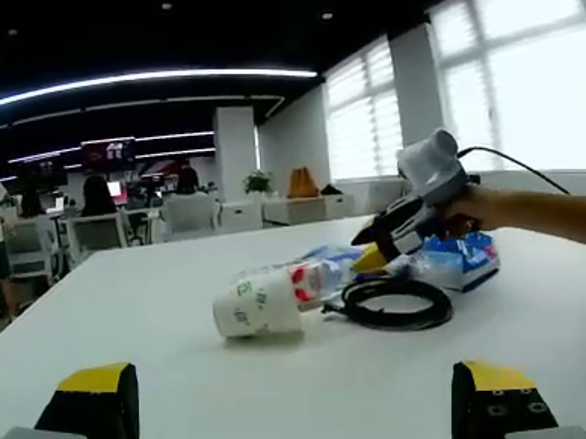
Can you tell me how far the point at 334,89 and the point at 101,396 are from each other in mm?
5417

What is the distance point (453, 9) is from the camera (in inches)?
101.50

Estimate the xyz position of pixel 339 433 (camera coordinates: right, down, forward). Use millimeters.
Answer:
(29, 142, 175)

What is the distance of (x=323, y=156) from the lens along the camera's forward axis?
525.4cm

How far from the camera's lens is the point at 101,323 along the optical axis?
0.367 meters

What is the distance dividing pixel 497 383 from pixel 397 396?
16.2cm

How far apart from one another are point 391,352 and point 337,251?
13.55 inches

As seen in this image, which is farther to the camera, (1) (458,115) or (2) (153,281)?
(1) (458,115)

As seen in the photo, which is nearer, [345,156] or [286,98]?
[345,156]

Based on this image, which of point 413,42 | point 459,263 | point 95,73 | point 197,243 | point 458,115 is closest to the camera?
point 459,263

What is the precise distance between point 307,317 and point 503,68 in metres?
3.039

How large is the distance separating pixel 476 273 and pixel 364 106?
14.214 ft

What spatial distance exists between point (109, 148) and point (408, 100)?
4.567m

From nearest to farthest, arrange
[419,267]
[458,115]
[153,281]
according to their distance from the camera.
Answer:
[419,267], [153,281], [458,115]

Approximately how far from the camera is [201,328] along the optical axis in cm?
36.1

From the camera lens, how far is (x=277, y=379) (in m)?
0.249

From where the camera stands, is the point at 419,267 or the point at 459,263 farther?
the point at 419,267

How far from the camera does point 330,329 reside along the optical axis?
33.6cm

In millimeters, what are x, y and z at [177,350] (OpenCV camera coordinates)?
(-124, 139, 304)

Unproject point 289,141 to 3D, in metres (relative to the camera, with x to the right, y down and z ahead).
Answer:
(-0.080, -1.515, 6.055)

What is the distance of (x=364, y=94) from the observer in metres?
4.267

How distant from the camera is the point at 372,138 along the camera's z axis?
13.938 feet

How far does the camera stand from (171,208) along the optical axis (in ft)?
10.048
